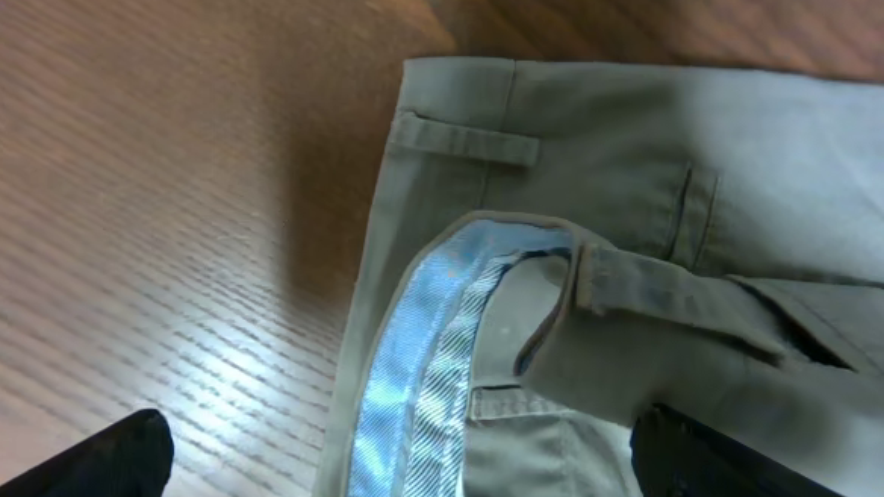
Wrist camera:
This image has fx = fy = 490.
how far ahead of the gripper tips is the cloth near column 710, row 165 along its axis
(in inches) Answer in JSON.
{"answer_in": 4.1}
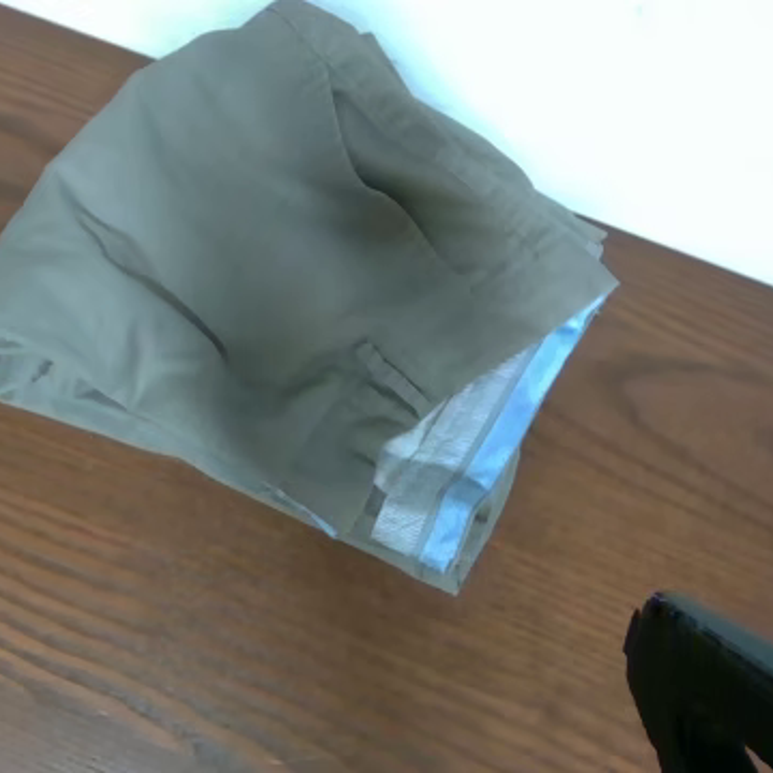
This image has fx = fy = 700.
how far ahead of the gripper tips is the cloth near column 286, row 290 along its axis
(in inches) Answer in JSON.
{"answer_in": 10.6}
